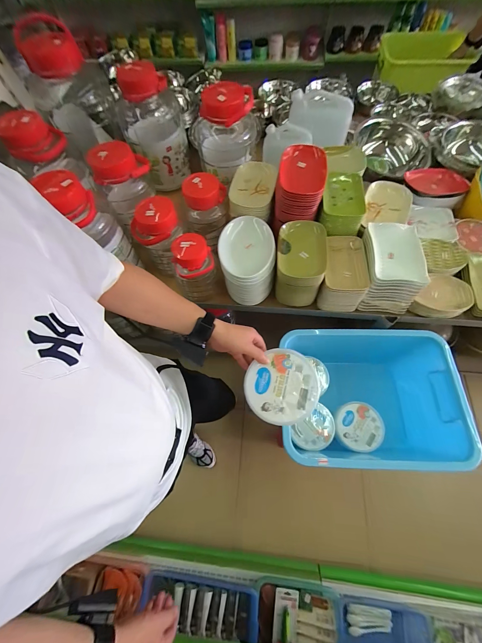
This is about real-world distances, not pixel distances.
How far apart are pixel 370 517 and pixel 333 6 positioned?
10.117 feet

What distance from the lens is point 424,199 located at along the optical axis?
84.9cm

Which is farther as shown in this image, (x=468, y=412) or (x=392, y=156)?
(x=392, y=156)

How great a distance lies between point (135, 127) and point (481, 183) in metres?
1.186

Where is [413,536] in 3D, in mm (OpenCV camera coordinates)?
(790, 986, 1160)

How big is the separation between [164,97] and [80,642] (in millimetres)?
1356

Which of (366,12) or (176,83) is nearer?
(176,83)

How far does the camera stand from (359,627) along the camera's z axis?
2.917 ft

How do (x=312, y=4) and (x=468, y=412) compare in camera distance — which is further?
(x=312, y=4)

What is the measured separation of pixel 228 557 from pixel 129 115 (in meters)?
1.733

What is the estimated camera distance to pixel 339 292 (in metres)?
0.709

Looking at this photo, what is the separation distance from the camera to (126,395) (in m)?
0.308

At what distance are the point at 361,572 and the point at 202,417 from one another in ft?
3.048

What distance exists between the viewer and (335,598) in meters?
0.897

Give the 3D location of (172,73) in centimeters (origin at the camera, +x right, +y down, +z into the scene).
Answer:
(-32.7, -117.6, 120.0)

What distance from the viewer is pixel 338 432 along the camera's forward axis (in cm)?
78.8

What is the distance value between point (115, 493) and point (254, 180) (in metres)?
0.859

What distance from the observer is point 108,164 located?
2.380 ft

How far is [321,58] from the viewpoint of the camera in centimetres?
183.5

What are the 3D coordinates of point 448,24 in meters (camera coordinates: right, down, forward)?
(1.326, -1.899, 1.617)

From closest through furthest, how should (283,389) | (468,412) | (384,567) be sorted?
(283,389), (468,412), (384,567)

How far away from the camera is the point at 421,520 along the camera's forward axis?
118.4cm

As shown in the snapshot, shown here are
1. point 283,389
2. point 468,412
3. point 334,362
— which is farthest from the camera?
point 334,362
